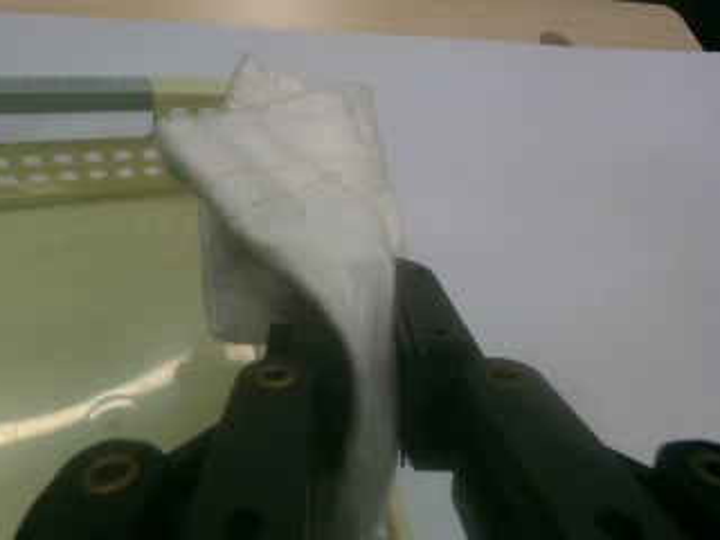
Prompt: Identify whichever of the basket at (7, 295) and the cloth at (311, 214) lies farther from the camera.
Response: the basket

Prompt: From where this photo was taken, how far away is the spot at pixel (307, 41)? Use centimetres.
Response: around 39.6 cm

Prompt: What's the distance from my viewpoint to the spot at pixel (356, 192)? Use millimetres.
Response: around 95 mm

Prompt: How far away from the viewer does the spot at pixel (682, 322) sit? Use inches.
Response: around 16.6 in

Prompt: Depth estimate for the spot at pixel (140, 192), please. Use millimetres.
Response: around 289 mm

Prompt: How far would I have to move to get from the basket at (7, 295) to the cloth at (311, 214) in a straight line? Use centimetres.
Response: around 24.1 cm

